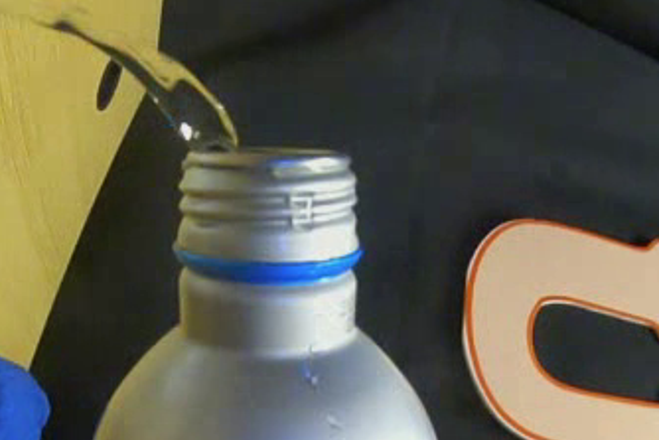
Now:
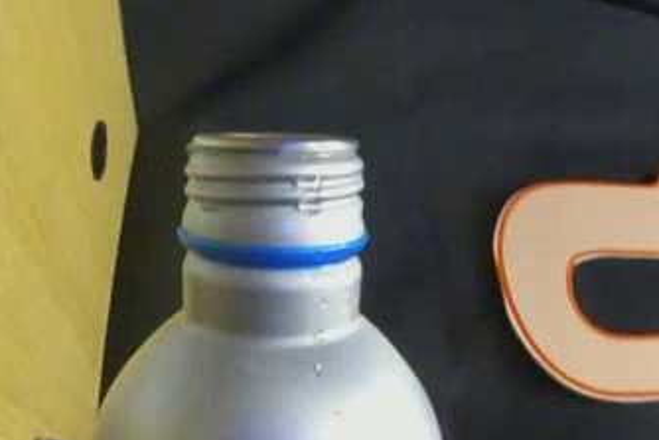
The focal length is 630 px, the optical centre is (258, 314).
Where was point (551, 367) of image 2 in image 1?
[491, 400]
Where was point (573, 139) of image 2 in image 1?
[578, 185]
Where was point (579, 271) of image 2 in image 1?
[544, 313]
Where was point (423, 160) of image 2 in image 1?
[423, 169]
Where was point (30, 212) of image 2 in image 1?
[15, 138]
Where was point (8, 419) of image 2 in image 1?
out of view
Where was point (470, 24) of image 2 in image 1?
[512, 48]
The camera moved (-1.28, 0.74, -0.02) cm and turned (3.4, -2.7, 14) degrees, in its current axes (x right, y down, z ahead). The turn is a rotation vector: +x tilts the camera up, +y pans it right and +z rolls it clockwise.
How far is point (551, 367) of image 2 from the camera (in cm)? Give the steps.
Match in image 1: (491, 400)
Lens distortion: too large to triangulate
Depth by eye ≈ 46.4 cm
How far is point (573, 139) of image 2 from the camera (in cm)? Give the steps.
Match in image 1: (578, 185)
Lens distortion: too large to triangulate
Depth by eye ≈ 55.2 cm
